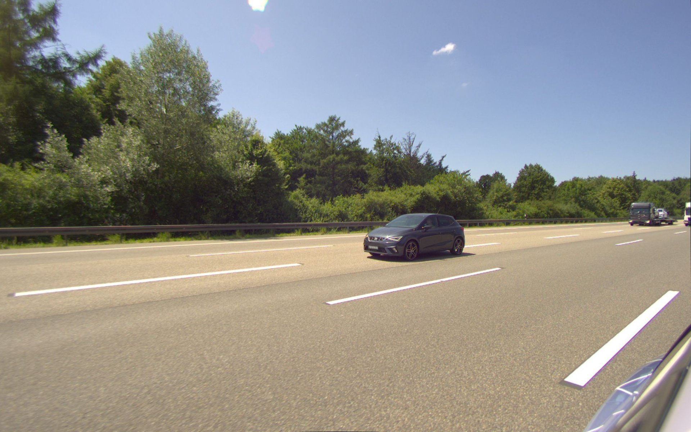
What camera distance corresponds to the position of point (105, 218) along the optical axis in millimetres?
20191

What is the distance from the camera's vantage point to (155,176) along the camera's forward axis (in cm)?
2134

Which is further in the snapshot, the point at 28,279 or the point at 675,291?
the point at 28,279

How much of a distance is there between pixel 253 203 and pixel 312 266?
17587 mm

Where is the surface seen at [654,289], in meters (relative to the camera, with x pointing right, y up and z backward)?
(6.13, -1.47, -6.98)

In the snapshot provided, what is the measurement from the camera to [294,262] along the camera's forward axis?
10327mm

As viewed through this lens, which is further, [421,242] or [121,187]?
[121,187]

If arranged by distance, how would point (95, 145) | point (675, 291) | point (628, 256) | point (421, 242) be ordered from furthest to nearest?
point (95, 145) > point (628, 256) > point (421, 242) > point (675, 291)

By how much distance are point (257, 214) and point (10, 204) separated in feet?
43.8

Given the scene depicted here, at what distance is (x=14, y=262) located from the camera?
9780 millimetres

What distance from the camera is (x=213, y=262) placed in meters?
10.1

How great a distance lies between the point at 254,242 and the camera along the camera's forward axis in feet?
55.2

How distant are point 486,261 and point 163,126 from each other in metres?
17.9

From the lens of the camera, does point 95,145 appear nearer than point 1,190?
No

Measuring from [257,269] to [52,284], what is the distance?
415 cm

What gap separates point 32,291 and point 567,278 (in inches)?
428

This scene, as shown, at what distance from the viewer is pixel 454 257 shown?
11.7 m

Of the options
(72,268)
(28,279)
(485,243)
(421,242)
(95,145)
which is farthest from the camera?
(95,145)

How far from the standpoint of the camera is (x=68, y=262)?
9848 millimetres

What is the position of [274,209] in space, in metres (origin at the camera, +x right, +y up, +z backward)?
(-5.11, 0.19, -27.43)

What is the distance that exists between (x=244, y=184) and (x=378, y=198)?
13.4 metres

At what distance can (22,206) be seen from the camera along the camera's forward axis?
17849mm

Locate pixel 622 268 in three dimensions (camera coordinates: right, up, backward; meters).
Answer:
(7.57, -1.47, -9.60)
